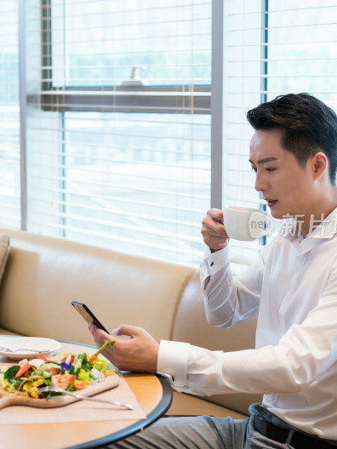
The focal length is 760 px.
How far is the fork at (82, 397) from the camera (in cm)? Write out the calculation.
Opposite edges: (38, 388), (133, 406)
Physical size ≈ 18.0 cm
Size in pixels = √((133 − 38)² + (406 − 388)²) = 97 px
Depth = focal length × physical size / size in pixels = 760 × 18.0 / 97 = 141.0 cm
